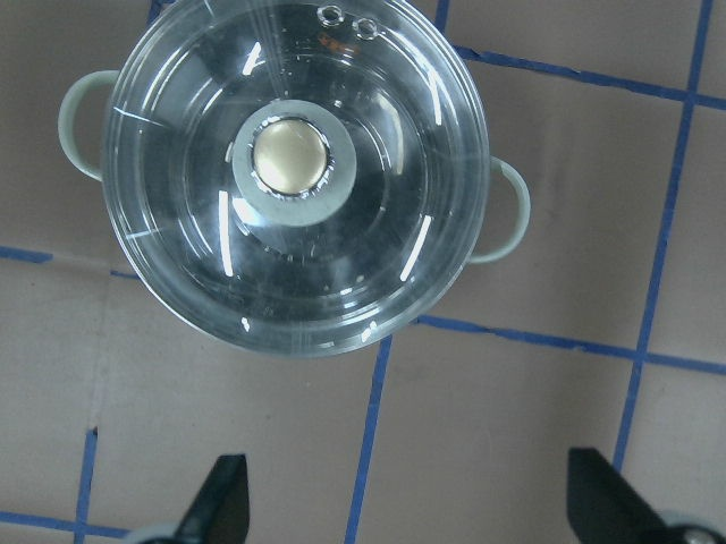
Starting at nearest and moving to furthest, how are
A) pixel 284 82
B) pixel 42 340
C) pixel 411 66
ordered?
pixel 411 66, pixel 284 82, pixel 42 340

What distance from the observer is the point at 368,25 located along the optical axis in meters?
0.344

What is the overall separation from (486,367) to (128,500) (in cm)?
34.7

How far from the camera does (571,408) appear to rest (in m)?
0.491

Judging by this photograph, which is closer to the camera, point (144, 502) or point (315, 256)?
point (315, 256)

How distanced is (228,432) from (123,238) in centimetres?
22.5

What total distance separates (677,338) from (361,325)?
0.327 m

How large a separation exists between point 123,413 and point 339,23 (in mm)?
374

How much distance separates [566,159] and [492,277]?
0.410 feet

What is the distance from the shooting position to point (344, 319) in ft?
1.189

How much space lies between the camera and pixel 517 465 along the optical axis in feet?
1.615

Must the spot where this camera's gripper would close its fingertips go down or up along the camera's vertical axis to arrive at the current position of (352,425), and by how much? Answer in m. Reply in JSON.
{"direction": "down", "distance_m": 0.083}

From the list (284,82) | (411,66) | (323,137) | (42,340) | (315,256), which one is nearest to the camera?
(323,137)

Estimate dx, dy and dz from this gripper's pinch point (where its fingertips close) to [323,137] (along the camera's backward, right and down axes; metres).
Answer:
(-0.115, -0.033, -0.128)

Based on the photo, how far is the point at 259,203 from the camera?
288mm

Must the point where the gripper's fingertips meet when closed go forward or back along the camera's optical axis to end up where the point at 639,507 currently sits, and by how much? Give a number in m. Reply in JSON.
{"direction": "back", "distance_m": 0.047}

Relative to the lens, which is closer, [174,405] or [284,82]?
[284,82]

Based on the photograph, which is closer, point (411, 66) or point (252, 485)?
point (411, 66)

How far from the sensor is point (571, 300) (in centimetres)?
48.4

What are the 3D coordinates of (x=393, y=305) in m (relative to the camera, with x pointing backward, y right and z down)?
(-0.356, 0.019, 0.023)

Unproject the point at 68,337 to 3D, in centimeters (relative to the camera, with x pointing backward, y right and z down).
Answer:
(-46.5, -26.2, 5.8)

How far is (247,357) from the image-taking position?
0.475 meters

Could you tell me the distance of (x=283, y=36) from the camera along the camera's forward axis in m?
0.362

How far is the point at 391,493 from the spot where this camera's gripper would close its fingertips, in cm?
36.0

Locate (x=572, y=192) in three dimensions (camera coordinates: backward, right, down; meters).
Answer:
(-0.478, 0.187, -0.073)

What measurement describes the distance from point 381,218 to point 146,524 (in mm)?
350

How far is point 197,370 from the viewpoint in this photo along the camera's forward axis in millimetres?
473
